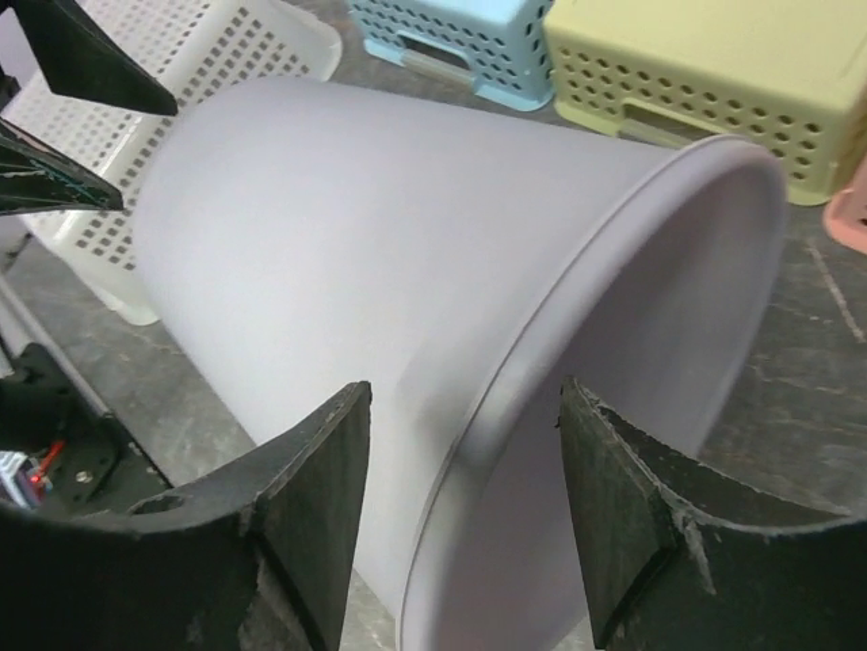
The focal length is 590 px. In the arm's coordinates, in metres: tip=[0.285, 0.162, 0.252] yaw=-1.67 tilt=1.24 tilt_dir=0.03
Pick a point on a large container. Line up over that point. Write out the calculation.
Large container: pixel (436, 271)
Spot straight below the gripper: (466, 393)
Gap right in the image ≈ -0.011 m
Gap up in the image ≈ 0.039 m
Image right, in the arm's axes = (cos(yaw), sin(yaw)) = (cos(-1.67), sin(-1.67)) = (-0.099, -0.995)
Image up, in the arm's axes = (-sin(yaw), cos(yaw)) = (0.995, -0.099)
Move = gap right × image right + gap up × image up = -0.011 × (-0.099, -0.995) + 0.039 × (0.995, -0.099) = (0.040, 0.007) m
New position = tip + move = (0.285, 0.162) + (0.040, 0.007) = (0.325, 0.169) m
Length of the move = √(0.040² + 0.007²) = 0.041 m
Lined up before moving (within 0.02 m)? 0.041 ≥ 0.02, so no
